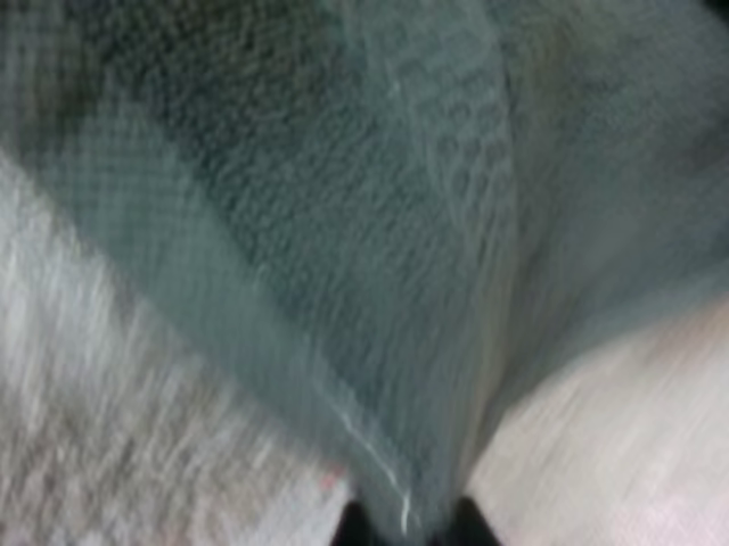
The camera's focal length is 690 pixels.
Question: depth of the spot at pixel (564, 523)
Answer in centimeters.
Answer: 18.8 centimeters

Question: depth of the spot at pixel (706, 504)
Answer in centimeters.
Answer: 21.6 centimeters

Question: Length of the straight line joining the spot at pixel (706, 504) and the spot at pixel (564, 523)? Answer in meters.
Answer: 0.059 meters

